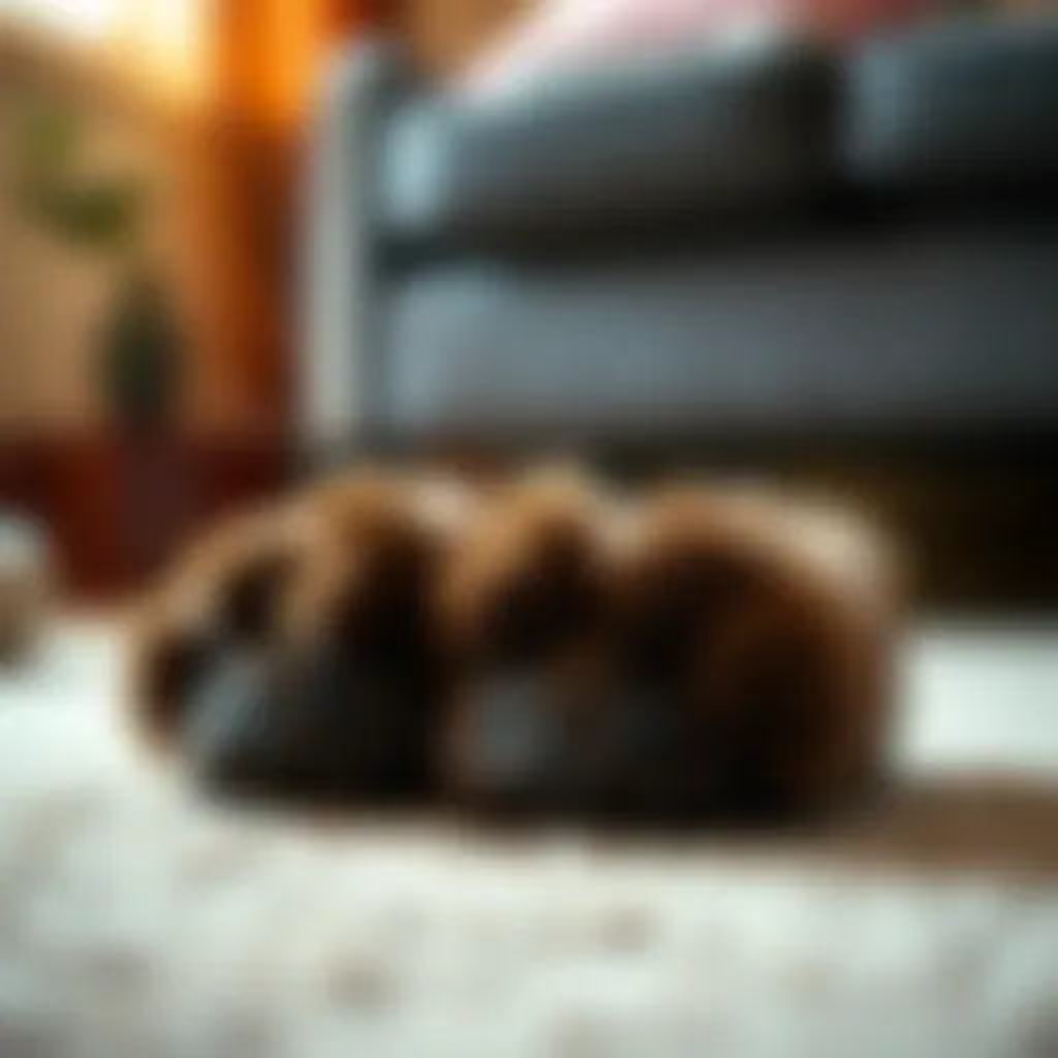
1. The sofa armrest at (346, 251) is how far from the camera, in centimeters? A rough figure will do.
471 centimeters
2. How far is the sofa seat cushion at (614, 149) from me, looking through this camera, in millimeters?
4361 millimeters
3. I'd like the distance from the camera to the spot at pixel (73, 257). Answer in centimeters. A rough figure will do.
587 centimeters
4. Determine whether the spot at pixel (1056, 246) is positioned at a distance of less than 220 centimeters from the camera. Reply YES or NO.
NO
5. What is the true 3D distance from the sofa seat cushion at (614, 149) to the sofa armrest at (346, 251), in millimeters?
510 millimeters
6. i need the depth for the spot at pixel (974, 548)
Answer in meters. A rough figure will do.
4.66 meters
